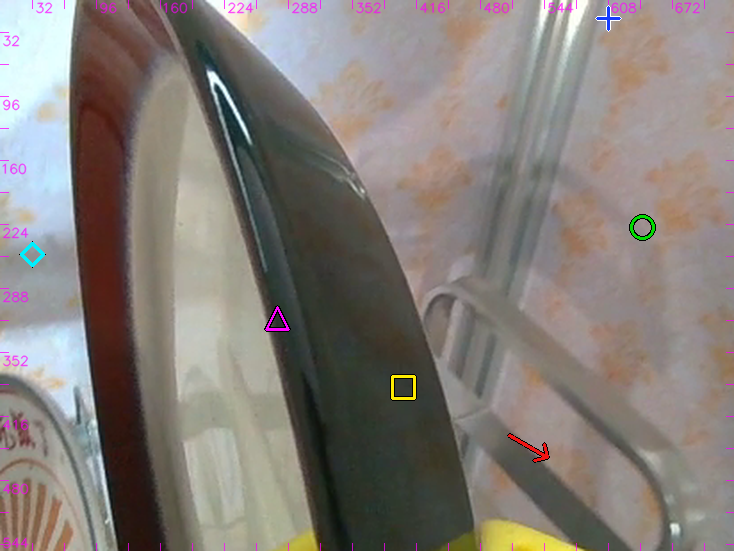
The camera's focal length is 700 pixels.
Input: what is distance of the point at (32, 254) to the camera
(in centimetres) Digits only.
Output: 41.3
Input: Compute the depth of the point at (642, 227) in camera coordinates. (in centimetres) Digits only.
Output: 42.9
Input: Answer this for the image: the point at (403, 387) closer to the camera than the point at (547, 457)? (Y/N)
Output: Y
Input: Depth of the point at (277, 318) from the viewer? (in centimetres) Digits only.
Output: 6.1
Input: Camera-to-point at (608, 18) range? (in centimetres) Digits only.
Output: 42.8
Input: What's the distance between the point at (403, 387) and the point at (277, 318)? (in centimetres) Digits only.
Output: 1.7
